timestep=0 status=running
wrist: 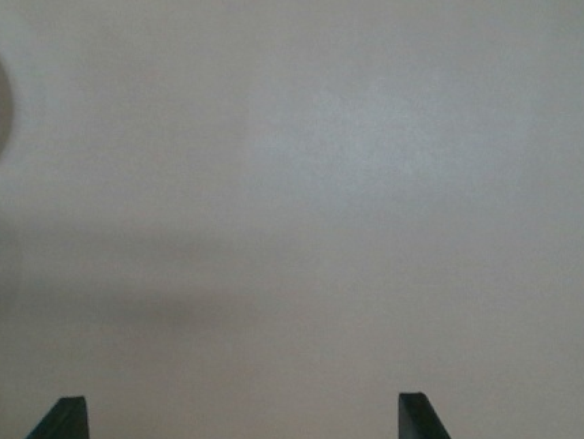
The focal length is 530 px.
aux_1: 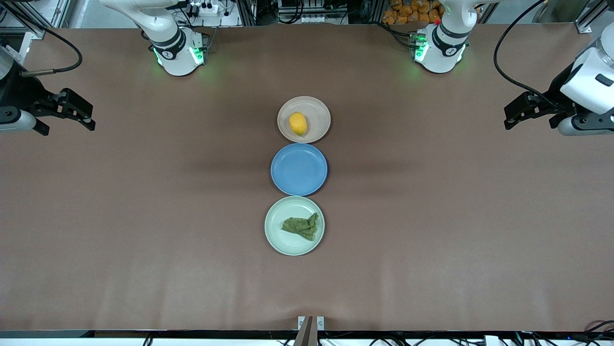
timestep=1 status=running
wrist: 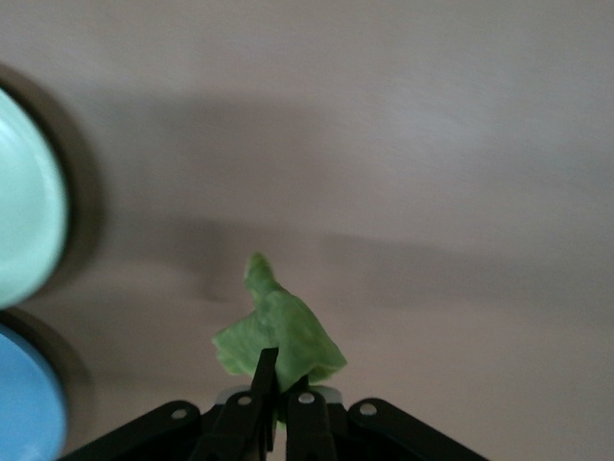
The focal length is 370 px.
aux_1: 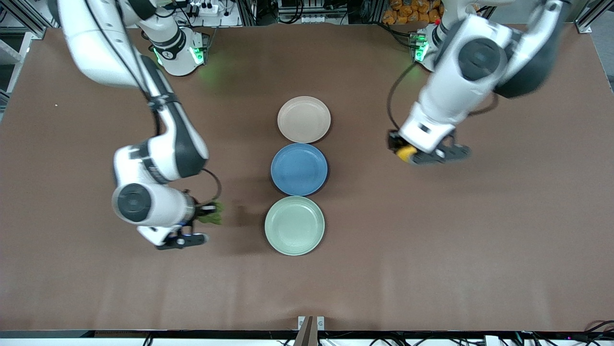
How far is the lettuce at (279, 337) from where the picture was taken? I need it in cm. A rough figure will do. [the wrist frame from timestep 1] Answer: 17 centimeters.
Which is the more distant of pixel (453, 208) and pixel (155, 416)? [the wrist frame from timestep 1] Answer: Pixel (453, 208).
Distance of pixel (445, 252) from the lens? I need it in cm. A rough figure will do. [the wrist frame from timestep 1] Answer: 30 centimeters.
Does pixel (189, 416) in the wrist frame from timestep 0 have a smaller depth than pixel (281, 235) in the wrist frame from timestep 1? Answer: No.
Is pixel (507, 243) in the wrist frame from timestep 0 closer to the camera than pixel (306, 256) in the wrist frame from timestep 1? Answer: No.
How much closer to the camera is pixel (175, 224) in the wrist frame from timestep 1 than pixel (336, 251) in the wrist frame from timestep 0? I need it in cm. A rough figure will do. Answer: 33 centimeters.
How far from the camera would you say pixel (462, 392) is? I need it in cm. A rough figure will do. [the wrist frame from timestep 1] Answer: 34 centimeters.
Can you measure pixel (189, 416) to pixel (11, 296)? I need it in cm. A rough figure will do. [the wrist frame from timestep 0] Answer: 26 centimeters.
